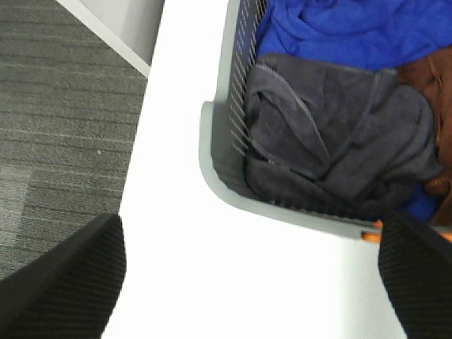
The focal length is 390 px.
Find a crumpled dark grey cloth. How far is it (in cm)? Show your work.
Pixel: (340, 140)
Endpoints: (246, 125), (436, 153)
Apparent size = sqrt((436 - 246)^2 + (153 - 125)^2) = 192 px
Physical size ≈ 18.5 cm
Distance from the camera = focal length * physical size / apparent size = 390 * 18.5 / 192 = 37.6 cm
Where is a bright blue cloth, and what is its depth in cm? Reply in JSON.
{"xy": [372, 20], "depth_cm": 43.9}
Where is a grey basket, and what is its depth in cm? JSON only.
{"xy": [218, 174], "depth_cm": 27.9}
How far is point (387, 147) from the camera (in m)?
0.382
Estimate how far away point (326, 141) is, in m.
0.404
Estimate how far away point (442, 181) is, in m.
0.358
